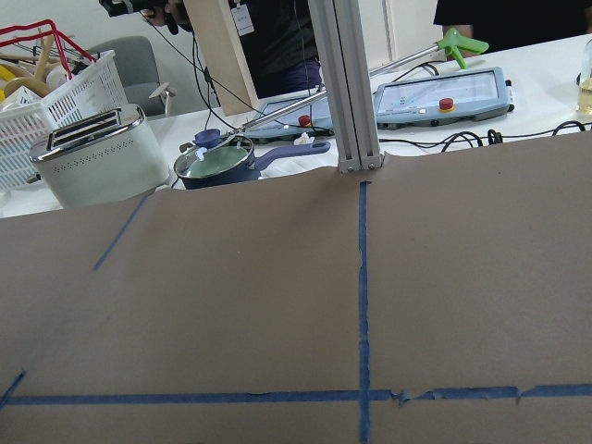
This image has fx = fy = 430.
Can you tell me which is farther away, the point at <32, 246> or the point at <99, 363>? The point at <32, 246>
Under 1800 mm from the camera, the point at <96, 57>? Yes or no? Yes
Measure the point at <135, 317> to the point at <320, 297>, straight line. ~235 mm
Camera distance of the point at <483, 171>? ~597 mm
